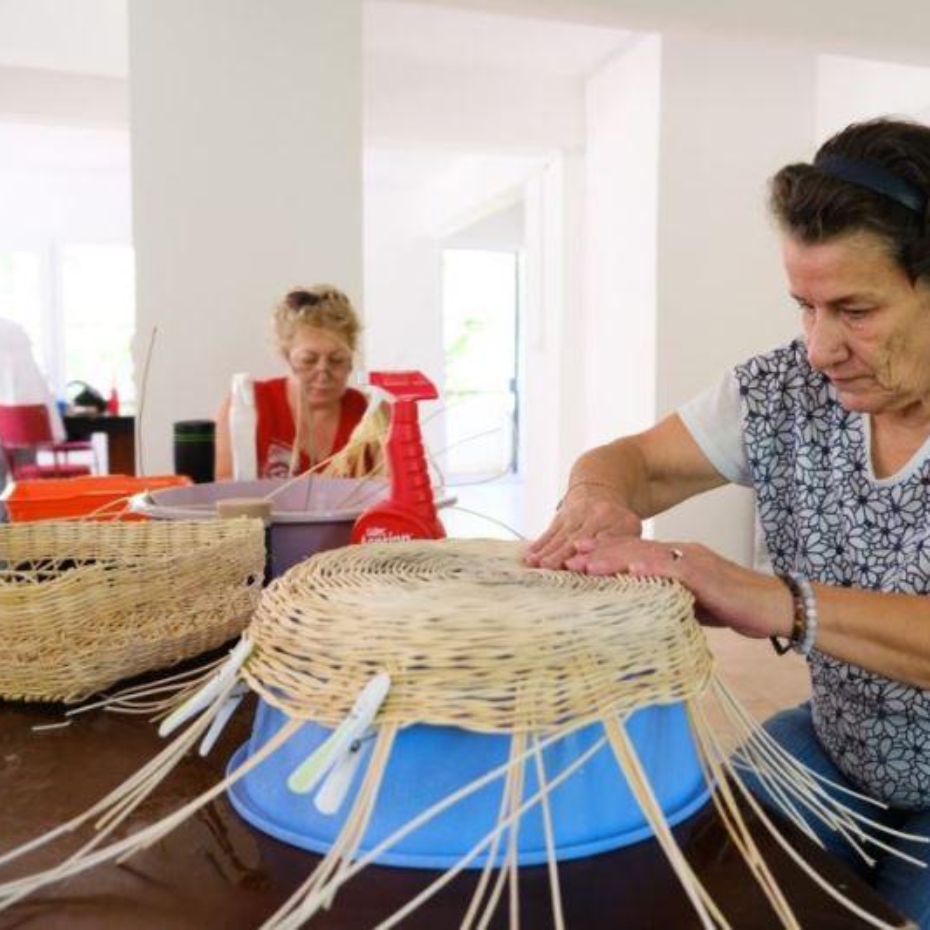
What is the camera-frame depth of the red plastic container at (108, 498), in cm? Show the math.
Edge pixels: (6, 492), (188, 485)
Physical size across the view ≈ 24.8 cm
Apparent size = sqrt((188 - 6)^2 + (492 - 485)^2) = 182 px
Focal length ≈ 1110 px
Distance from the camera = focal length * physical size / apparent size = 1110 * 24.8 / 182 = 151.3 cm
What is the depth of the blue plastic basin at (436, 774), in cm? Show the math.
Edge pixels: (228, 792), (707, 795)
Physical size across the view ≈ 31.7 cm
Apparent size = sqrt((707 - 228)^2 + (795 - 792)^2) = 479 px
Distance from the camera = focal length * physical size / apparent size = 1110 * 31.7 / 479 = 73.5 cm
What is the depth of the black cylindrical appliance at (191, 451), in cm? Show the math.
Edge pixels: (194, 419), (194, 482)
Physical size across the view ≈ 10.9 cm
Apparent size = 482 - 419 = 63 px
Distance from the camera = focal length * physical size / apparent size = 1110 * 10.9 / 63 = 192.0 cm
